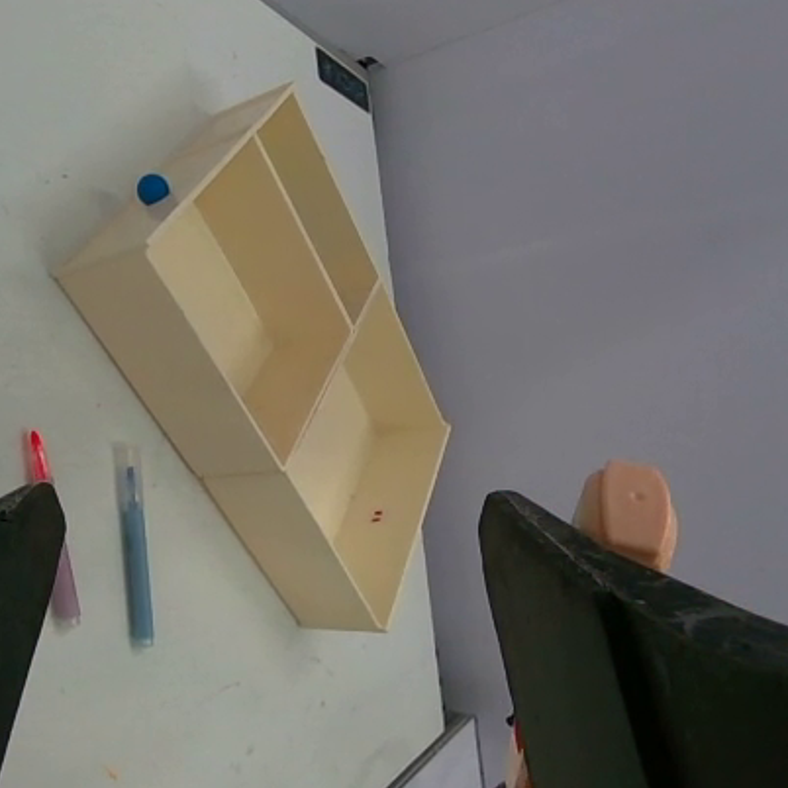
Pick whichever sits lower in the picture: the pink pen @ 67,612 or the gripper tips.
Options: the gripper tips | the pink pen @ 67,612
the pink pen @ 67,612
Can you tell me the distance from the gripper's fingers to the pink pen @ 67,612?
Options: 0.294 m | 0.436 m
0.294 m
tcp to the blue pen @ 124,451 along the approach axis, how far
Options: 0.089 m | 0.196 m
0.196 m
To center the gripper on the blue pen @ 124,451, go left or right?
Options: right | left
left
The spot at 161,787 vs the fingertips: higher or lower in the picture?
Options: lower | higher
lower
